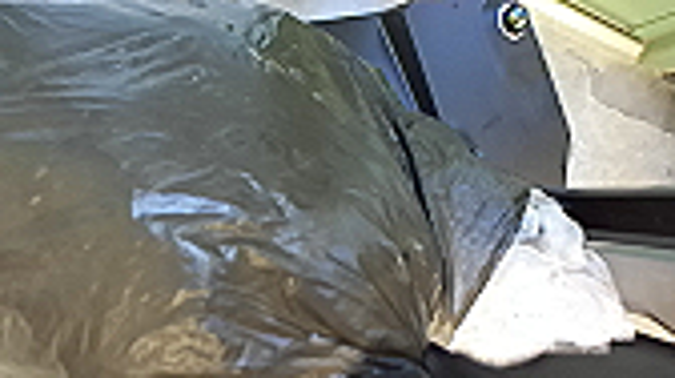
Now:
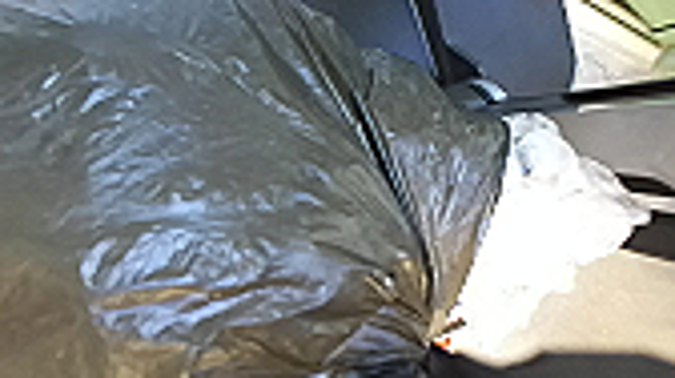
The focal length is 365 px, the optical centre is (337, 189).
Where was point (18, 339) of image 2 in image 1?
out of view
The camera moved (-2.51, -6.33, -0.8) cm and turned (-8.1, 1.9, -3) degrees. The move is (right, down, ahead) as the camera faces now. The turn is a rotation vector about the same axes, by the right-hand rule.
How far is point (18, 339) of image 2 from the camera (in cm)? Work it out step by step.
In image 1: out of view, so can't triangulate
Depth by eye ≈ 10.9 cm
